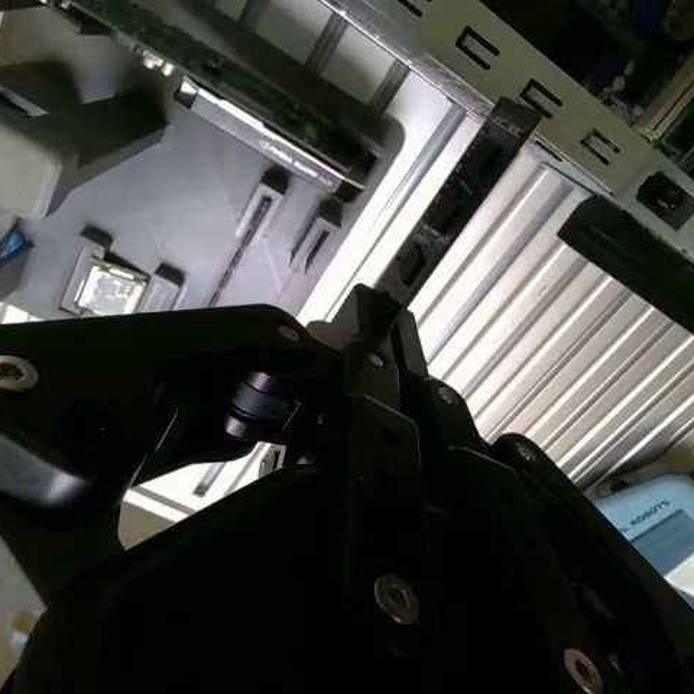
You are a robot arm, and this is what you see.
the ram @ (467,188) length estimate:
6 centimeters
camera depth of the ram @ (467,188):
14 centimeters
